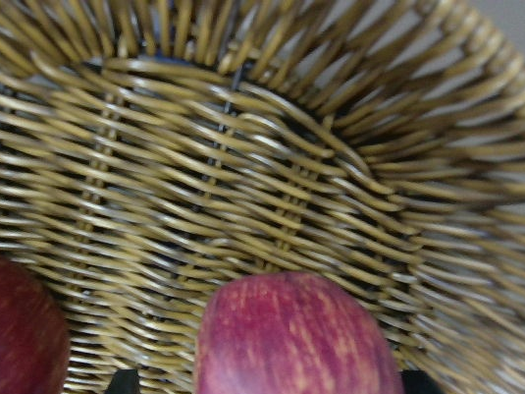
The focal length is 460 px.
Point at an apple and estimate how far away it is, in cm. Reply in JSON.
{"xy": [294, 372], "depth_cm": 11.0}
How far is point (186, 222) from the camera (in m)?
0.15
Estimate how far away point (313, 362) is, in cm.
11.1
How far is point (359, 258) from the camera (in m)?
0.15
